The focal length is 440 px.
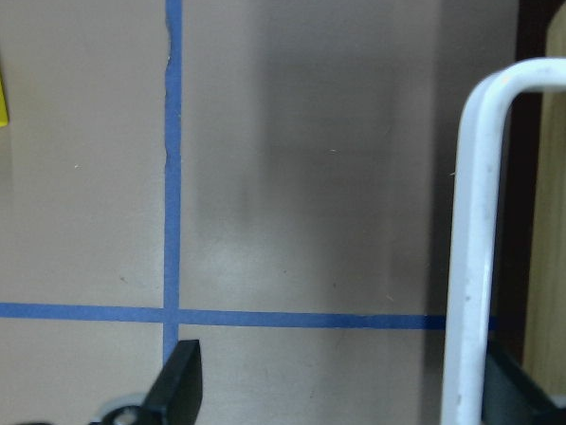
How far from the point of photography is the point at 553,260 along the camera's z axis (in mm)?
172

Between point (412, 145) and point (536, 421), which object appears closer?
point (536, 421)

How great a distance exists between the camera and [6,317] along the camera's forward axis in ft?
0.94

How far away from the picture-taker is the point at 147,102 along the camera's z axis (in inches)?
10.79

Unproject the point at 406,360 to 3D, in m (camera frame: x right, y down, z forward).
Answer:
(0.084, 0.101, 0.299)

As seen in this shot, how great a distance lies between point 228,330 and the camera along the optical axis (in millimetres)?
293

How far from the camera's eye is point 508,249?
0.29 metres

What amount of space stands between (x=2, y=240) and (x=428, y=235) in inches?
10.79

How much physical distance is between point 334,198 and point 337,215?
11mm

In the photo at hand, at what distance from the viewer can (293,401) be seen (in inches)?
11.80

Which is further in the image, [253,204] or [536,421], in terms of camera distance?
[253,204]

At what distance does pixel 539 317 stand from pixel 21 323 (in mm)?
297

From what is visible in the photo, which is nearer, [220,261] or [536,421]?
[536,421]

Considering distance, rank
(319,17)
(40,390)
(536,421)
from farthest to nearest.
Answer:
1. (40,390)
2. (319,17)
3. (536,421)

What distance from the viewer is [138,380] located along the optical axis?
295mm

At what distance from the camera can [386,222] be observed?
0.946 ft

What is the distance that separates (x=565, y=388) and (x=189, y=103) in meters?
0.24

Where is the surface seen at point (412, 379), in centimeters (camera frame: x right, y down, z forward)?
(8.9, 11.5, 30.1)

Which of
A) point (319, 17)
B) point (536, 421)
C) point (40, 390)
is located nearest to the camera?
point (536, 421)

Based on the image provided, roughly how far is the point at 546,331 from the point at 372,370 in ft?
0.47

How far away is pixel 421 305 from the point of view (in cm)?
29.6

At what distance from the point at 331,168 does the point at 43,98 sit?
18.4cm

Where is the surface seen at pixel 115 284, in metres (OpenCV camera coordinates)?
(-0.109, 0.046, 0.287)
